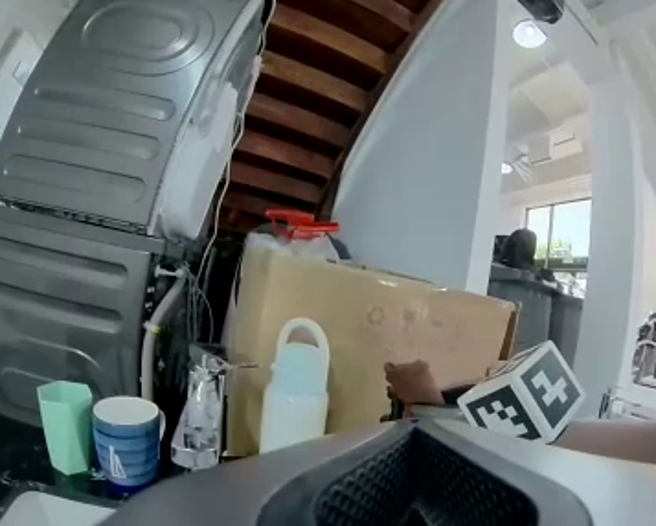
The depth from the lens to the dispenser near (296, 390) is 32.7 cm.
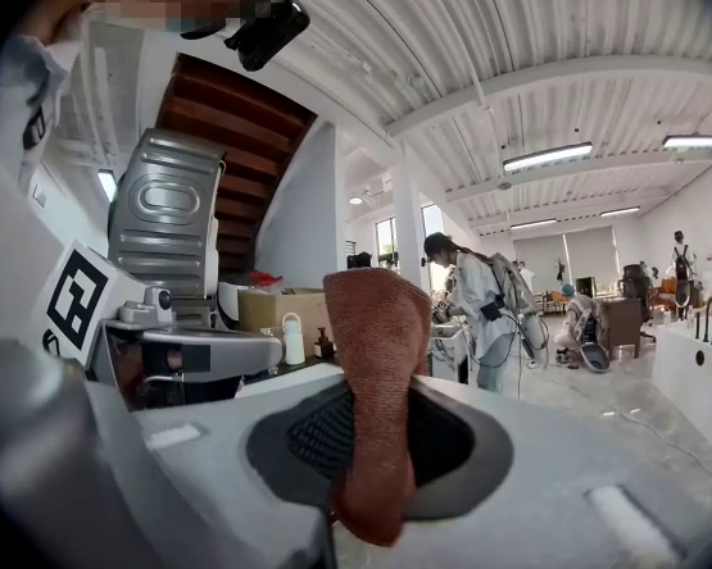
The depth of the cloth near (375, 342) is 8.7 cm.
